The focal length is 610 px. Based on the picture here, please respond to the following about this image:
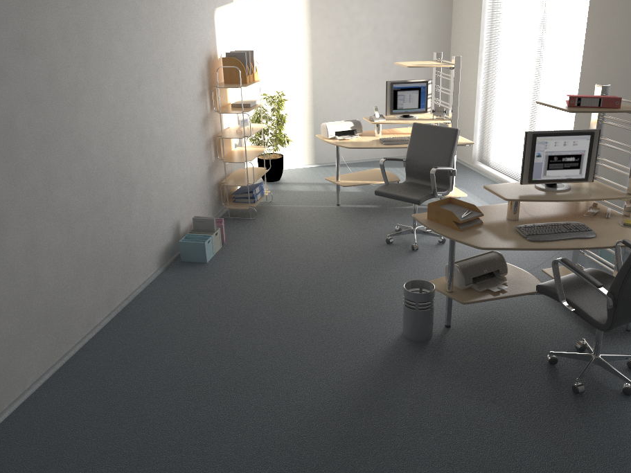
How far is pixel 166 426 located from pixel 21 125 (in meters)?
1.91

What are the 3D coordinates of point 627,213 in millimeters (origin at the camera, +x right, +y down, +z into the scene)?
(2160, -158, 4197)

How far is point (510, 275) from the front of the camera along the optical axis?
442 cm

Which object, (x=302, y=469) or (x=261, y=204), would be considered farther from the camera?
(x=261, y=204)

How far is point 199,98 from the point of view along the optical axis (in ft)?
19.6

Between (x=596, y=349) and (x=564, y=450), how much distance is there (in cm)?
81

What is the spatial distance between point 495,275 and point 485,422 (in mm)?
1317

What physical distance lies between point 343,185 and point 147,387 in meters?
3.44

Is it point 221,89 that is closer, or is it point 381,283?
point 381,283

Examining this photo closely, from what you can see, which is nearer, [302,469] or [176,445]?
[302,469]

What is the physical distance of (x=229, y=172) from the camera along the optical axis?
6874 mm

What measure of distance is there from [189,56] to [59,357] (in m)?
3.00

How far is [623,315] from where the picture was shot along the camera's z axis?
3.28 meters

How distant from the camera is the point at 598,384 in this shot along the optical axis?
3.64 metres

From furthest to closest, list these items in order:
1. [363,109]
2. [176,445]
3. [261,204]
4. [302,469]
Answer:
[363,109] > [261,204] > [176,445] > [302,469]

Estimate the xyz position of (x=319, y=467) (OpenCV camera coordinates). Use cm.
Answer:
(2, 116, 309)

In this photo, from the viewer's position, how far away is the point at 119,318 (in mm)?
4586

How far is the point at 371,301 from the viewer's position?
4712 millimetres

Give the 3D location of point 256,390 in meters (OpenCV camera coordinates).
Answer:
(-0.35, 0.93, 3.70)

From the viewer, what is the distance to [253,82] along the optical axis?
6296 millimetres

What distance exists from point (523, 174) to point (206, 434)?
106 inches

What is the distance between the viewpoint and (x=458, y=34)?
26.4 feet

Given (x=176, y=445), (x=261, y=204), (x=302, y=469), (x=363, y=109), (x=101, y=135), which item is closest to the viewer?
(x=302, y=469)
